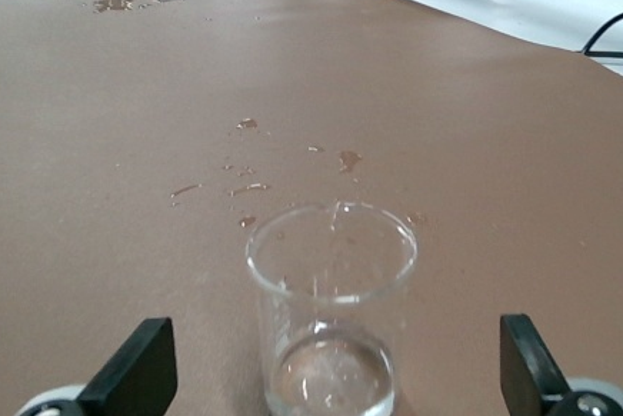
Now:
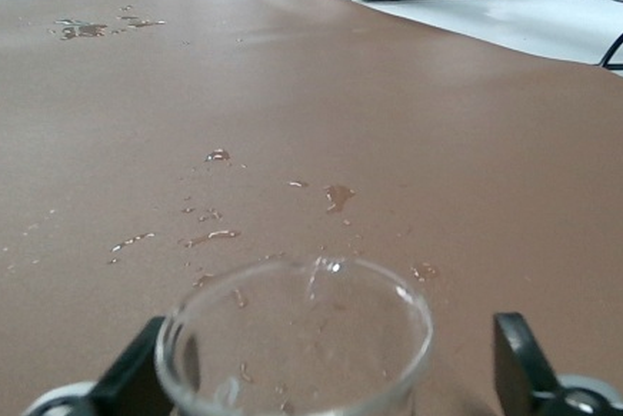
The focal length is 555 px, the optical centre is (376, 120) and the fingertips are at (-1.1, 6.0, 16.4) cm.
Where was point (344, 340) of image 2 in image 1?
[355, 258]
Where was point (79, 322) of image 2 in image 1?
[155, 249]
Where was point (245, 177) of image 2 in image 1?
[271, 142]
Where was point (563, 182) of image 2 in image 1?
[536, 154]
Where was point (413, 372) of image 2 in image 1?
[404, 275]
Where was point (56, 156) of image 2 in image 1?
[111, 120]
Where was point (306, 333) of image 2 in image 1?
[329, 256]
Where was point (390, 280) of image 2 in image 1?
[389, 219]
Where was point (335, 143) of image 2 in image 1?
[345, 116]
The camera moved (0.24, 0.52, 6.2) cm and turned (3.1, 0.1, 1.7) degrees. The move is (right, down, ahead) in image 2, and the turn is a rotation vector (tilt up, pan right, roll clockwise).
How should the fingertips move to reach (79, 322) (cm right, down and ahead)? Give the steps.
Same point in image 1: (155, 249)
Lens distortion: small
Without the rotation = (155, 249) rotated by (-3.1, -0.1, -1.7) degrees = (155, 288)
Shift in x = 155 - 79 = 76 px
Pixels from centre = 155 - 376 = -221 px
Depth = (focal length · move right - pixels from centre · move ahead) / shift = (555 · 0.24 - (-221) · 6.2) / 76 = (133.2 - (-1370.2)) / 76 = 1503.4 / 76 = 19.8 cm
Right of the camera ≈ -10.8 cm
Down from the camera ≈ 7.2 cm
Offset = (right, down, depth) - fingertips = (-10.8, 7.2, 19.8) - (-1.1, 6.0, 16.4) = (-9.7, 1.2, 3.4) cm
Between the fingers? no
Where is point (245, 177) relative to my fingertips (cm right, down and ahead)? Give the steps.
Same point in image 1: (271, 142)
Lens distortion: small
Without the rotation = (271, 142) rotated by (-3.1, -0.1, -1.7) degrees = (271, 175)
Shift in x = 271 - 245 = 26 px
Pixels from centre = 271 - 376 = -105 px
Depth = (focal length · move right - pixels from centre · move ahead) / shift = (555 · 0.24 - (-105) · 6.2) / 26 = (133.2 - (-651)) / 26 = 784.2 / 26 = 30.2 cm
Right of the camera = (x - centre x) · depth / focal length = (245 - 376) · 30.2 / 555 = -7.1 cm
Down from the camera = (y - centre y) · depth / focal length = (177 - 120) · 30.2 / 555 = 3.1 cm
Offset = (right, down, depth) - fingertips = (-7.1, 3.1, 30.2) - (-1.1, 6.0, 16.4) = (-6.0, -2.9, 13.8) cm
Between the fingers? no
